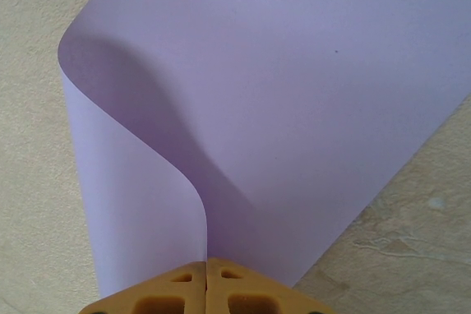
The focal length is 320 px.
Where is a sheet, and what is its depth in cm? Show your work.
Position in the image: (291, 94)
Edges: (71, 130), (435, 130)
Size in the image = 435 - 71 = 364 px
Physical size ≈ 10.6 cm
Depth = focal length · physical size / size in the image = 320 · 10.6 / 364 = 9.3 cm
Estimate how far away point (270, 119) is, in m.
0.089
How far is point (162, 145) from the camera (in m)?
0.100
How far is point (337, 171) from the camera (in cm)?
8.5
